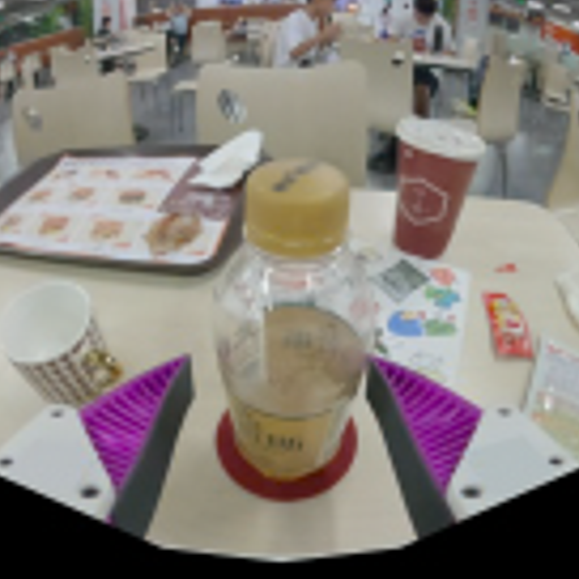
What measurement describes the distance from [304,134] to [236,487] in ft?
2.133

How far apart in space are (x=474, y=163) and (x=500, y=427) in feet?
0.913

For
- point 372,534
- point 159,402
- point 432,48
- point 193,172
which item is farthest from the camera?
point 432,48

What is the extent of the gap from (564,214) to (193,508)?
138.5 cm

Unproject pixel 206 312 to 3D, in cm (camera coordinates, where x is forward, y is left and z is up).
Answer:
(31.2, 7.0, -2.1)

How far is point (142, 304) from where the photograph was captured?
0.316m

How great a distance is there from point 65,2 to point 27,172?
7.008 metres

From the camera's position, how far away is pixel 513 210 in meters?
0.452

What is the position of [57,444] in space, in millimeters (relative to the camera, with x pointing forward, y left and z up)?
(76, 59, -44)

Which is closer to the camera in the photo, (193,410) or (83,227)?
(193,410)

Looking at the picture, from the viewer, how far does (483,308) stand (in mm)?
315

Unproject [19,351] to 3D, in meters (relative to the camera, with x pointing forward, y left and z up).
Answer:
(0.215, 0.194, -0.055)

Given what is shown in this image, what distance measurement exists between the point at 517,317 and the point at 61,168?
2.245ft

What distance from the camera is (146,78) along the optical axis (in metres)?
2.711

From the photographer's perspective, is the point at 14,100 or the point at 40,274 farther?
the point at 14,100

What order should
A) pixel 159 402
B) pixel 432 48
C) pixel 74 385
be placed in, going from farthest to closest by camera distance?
pixel 432 48
pixel 74 385
pixel 159 402

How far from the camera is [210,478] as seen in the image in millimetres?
207

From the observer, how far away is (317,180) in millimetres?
103

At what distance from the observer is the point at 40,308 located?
0.243 meters

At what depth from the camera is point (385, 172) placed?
88.42 inches

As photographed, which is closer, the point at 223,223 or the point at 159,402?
the point at 159,402

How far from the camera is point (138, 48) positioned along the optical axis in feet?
7.114

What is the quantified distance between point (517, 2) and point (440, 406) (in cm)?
787.5
